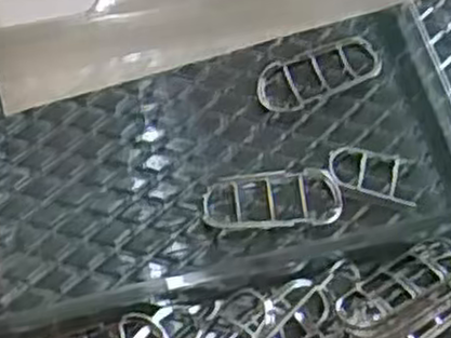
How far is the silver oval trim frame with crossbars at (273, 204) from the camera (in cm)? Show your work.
Endpoints: (201, 206), (342, 195)
Physical size ≈ 5.3 cm
Size in pixels = √((342 - 201)² + (206 - 195)²) = 141 px
Focal length ≈ 810 px
Depth = focal length × physical size / size in pixels = 810 × 5.3 / 141 = 30.4 cm
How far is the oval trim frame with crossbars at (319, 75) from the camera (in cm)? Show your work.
Endpoints: (256, 97), (379, 58)
Physical size ≈ 5.3 cm
Size in pixels = √((379 - 256)² + (97 - 58)²) = 129 px
Depth = focal length × physical size / size in pixels = 810 × 5.3 / 129 = 33.3 cm
